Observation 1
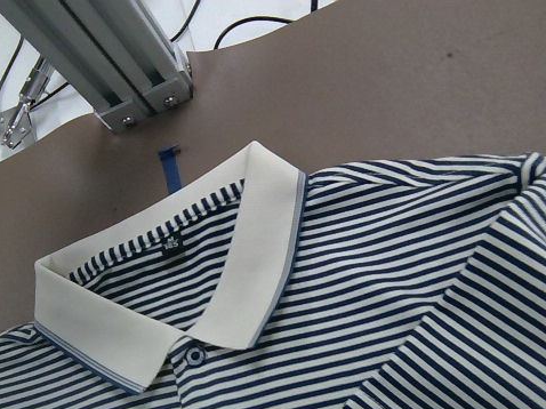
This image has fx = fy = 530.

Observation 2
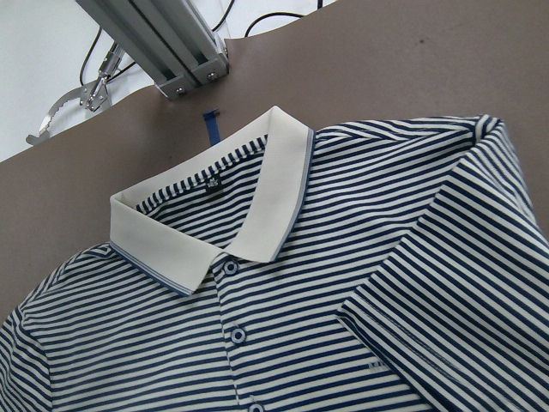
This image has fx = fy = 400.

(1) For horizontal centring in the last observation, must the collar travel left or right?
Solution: Right
